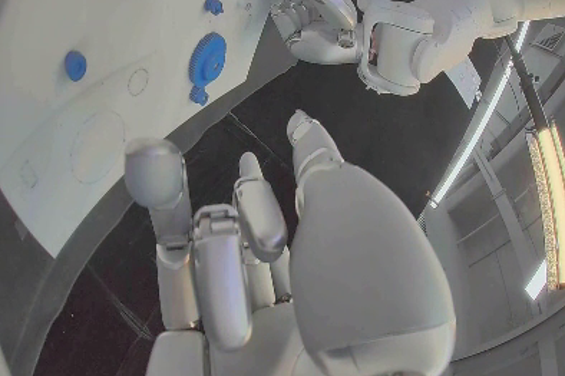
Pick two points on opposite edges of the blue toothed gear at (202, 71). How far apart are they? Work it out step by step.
Actual span ≈ 7.6 cm
Endpoints: (190, 97), (220, 34)
Span in the image = √((220 - 190)² + (97 - 34)²) = 70 px
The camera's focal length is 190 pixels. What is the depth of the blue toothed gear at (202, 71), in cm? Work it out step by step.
Distance from the camera = focal length × actual span / span in the image = 190 × 7.6 / 70 = 20.6 cm
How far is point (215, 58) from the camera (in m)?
0.204
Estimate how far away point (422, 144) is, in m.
1.000
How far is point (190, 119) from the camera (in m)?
0.259
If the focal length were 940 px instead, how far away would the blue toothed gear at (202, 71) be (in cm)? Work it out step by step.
Distance from the camera = focal length × actual span / span in the image = 940 × 7.6 / 70 = 102.1 cm
